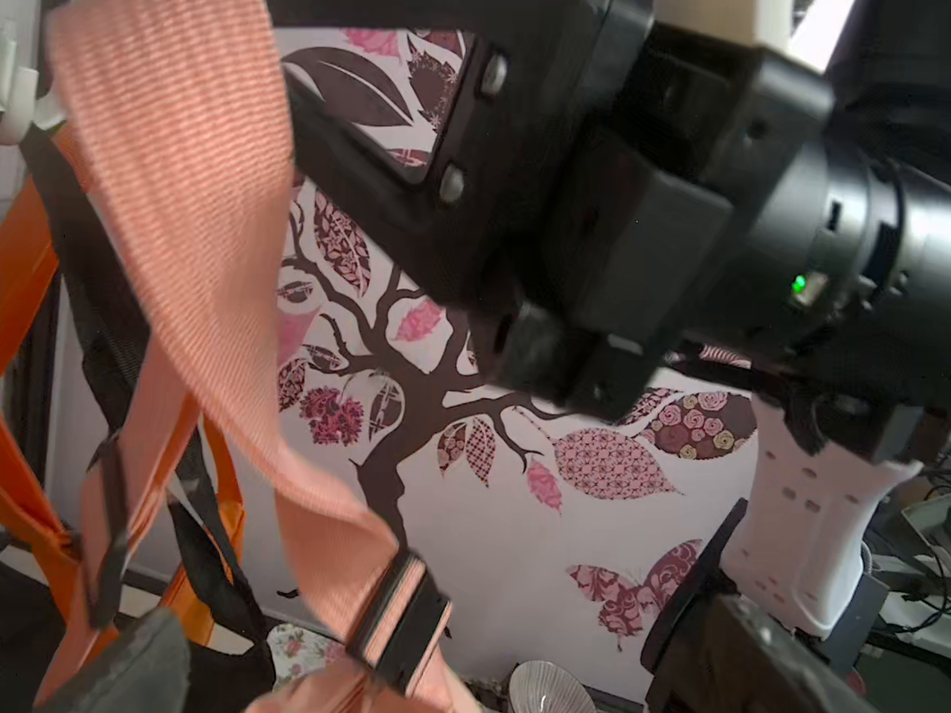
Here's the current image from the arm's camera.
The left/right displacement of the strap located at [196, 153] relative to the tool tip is 4.4 centimeters left.
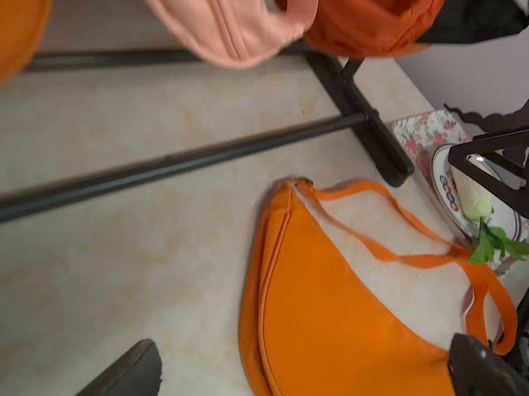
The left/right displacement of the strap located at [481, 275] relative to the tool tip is 26.5 centimeters right.
